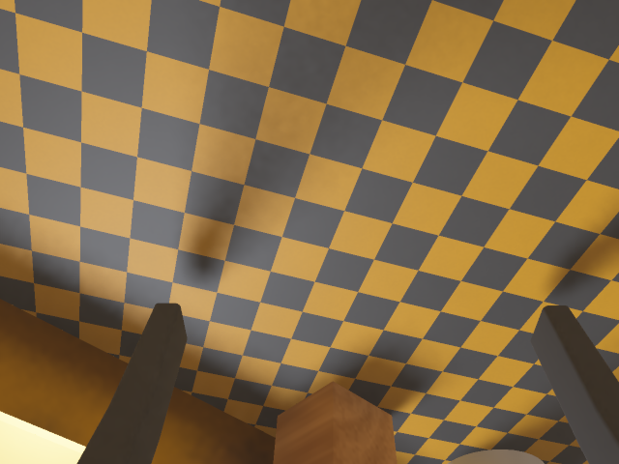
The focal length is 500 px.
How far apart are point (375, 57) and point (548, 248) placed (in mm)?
67

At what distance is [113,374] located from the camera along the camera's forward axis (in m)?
0.155

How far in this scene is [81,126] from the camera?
0.358ft

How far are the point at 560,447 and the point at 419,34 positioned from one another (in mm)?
163

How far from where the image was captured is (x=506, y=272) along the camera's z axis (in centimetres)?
13.1

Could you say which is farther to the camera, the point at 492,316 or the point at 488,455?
the point at 488,455

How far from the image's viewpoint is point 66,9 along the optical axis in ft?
0.309

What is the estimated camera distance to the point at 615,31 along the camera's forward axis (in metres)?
0.094

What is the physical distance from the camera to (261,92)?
0.339 feet

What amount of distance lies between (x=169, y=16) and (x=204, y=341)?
9.5 centimetres

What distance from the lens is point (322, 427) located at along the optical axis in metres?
0.154

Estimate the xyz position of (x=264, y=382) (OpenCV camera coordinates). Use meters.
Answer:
(-0.015, 0.050, 0.164)

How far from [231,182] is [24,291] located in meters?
0.073

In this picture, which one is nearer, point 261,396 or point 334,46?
point 334,46

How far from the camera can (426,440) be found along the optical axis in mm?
183

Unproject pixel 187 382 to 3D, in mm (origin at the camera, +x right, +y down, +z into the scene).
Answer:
(-41, 50, 166)

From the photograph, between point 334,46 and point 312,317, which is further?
point 312,317
